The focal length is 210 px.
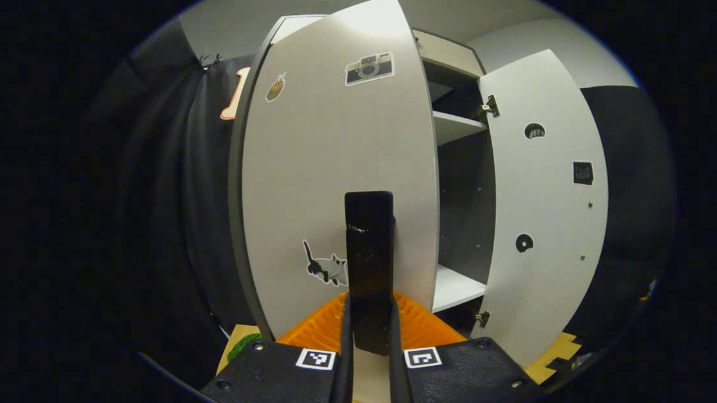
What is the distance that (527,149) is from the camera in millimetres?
112

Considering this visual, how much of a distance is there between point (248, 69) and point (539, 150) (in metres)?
0.390

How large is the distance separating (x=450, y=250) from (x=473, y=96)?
0.668 feet

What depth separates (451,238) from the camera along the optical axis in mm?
230

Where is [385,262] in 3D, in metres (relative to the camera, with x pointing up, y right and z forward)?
(-0.036, 0.014, 0.101)

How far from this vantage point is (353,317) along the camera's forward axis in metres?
0.108

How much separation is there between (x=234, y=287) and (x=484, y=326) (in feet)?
1.097

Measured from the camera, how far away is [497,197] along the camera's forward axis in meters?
0.153

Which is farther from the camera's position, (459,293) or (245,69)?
(245,69)

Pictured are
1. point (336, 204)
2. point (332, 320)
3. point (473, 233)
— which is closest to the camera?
point (332, 320)

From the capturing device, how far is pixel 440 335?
0.238ft

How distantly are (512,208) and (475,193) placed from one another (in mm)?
53

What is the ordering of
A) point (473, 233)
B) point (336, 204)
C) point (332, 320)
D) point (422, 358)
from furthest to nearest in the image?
point (473, 233) > point (336, 204) > point (332, 320) > point (422, 358)

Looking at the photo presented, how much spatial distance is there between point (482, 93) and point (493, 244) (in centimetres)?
16.5

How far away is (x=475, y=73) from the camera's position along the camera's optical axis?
0.454 feet

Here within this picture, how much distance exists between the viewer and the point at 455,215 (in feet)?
0.726

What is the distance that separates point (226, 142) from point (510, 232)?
348 mm

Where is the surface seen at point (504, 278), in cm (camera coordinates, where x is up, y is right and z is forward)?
(-7.7, 12.9, 13.7)

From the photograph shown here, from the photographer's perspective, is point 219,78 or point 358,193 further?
point 219,78

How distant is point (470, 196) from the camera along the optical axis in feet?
0.635

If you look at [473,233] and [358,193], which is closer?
[358,193]

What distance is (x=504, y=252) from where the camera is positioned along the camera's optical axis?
142 millimetres

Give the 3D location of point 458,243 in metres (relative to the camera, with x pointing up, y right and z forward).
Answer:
(-0.056, 0.117, 0.215)
